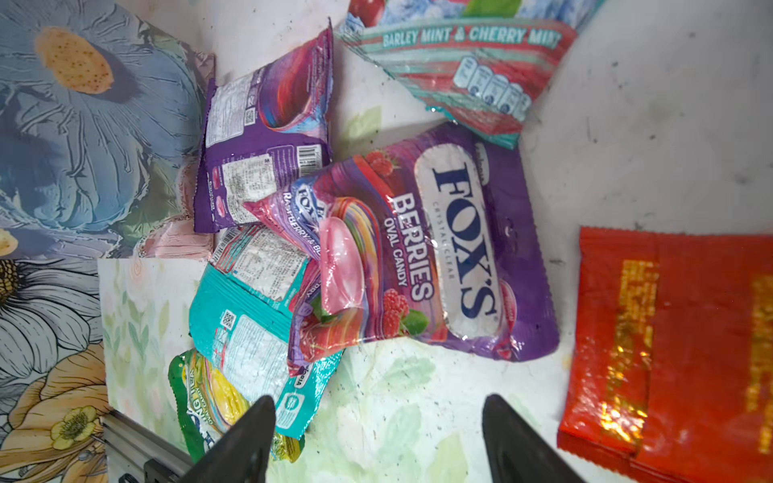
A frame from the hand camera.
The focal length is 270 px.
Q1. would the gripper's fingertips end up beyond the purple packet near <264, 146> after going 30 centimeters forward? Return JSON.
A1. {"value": true}

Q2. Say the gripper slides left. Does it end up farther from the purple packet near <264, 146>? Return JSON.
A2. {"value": false}

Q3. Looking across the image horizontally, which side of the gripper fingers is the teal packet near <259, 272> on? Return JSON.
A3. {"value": "left"}

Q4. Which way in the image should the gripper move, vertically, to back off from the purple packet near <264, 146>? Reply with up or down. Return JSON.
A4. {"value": "down"}

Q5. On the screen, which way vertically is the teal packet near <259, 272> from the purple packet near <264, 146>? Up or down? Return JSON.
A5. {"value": "down"}

